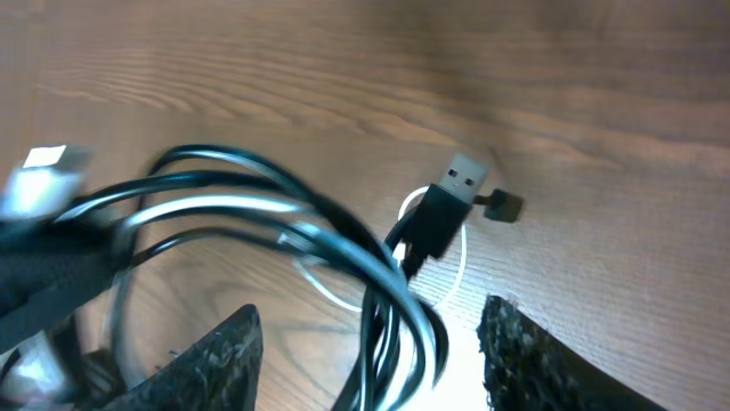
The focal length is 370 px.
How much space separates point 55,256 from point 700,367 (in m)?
0.322

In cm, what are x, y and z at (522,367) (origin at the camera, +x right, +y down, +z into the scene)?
(3.4, 3.4, 7.7)

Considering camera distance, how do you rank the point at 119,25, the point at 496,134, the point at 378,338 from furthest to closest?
the point at 119,25
the point at 496,134
the point at 378,338

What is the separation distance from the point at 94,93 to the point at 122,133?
11.5 centimetres

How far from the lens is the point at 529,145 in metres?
0.270

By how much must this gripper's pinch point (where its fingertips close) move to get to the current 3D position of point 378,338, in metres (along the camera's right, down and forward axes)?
(0.005, 0.008, 0.024)

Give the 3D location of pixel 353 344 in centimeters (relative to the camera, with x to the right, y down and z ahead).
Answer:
(-0.8, 13.1, 34.5)

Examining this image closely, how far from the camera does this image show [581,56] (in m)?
0.253

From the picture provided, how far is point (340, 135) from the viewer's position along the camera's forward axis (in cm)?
35.2

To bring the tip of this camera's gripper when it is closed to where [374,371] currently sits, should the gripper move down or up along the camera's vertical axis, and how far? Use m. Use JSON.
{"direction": "down", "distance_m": 0.019}

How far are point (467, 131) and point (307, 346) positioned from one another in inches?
10.07

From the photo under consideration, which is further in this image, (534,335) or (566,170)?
(566,170)

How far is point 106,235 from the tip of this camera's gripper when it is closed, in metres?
0.081

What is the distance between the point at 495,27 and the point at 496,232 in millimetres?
157

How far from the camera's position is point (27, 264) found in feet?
0.303

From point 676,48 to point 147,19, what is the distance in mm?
600

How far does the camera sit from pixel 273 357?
39.5 centimetres

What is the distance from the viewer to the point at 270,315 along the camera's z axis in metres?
0.396

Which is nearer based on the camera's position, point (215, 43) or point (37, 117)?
point (215, 43)

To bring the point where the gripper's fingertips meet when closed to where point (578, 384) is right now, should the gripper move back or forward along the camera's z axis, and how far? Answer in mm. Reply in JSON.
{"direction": "back", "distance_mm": 36}

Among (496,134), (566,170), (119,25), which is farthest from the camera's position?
(119,25)

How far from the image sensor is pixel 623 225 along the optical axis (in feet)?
0.790

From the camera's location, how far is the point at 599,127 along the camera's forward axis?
0.248m

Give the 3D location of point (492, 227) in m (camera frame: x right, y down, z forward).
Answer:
(0.100, 0.018, 0.283)

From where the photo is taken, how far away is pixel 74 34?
0.627 metres

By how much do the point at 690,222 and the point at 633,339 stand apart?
0.082 m
